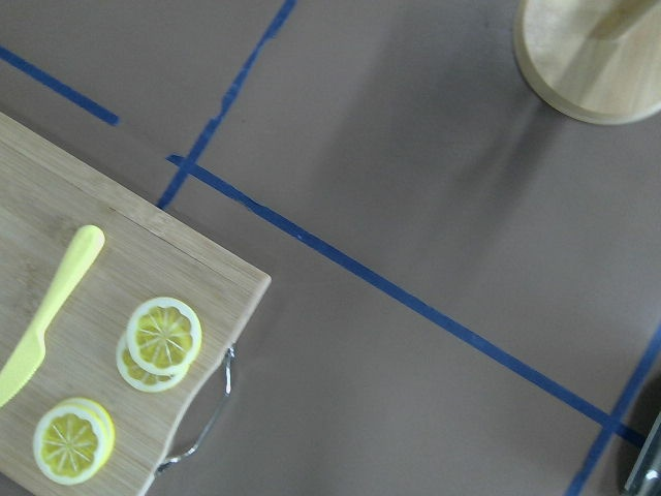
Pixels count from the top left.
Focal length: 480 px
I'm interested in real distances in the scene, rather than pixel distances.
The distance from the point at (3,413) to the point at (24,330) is 0.065 m.
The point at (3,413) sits 0.368 m from the camera.
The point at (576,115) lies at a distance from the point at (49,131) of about 0.442 m.
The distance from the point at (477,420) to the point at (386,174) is 0.211 m.
